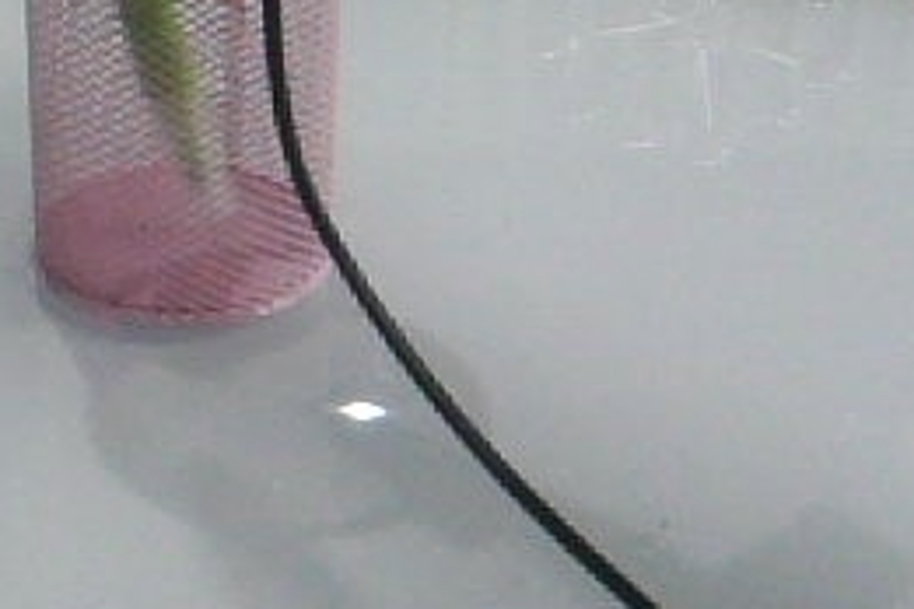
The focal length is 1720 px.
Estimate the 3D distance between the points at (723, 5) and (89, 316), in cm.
31.2
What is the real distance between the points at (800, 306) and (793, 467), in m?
0.071
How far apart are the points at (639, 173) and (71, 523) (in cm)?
22.4
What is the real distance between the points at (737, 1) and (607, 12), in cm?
5.0
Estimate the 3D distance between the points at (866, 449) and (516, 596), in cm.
10.1
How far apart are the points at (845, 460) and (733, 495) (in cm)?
3.1
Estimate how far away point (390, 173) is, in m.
0.520
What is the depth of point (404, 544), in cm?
36.2
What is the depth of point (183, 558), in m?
0.361
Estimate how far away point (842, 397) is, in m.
0.411
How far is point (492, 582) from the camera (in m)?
0.352
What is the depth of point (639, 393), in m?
0.411
